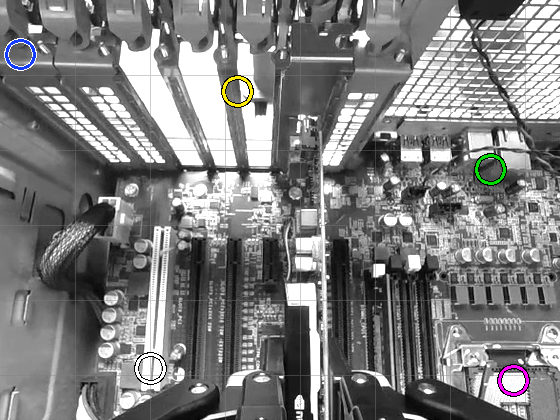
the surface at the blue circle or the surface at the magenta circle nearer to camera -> I'd say the surface at the blue circle.
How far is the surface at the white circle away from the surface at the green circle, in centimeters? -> Just about 22.0 centimeters.
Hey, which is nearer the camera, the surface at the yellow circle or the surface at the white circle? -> Looks like the surface at the yellow circle.
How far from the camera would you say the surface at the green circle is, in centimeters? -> 22.0 centimeters, roughly.
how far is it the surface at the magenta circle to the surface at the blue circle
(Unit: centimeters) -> I get 27.7 centimeters.
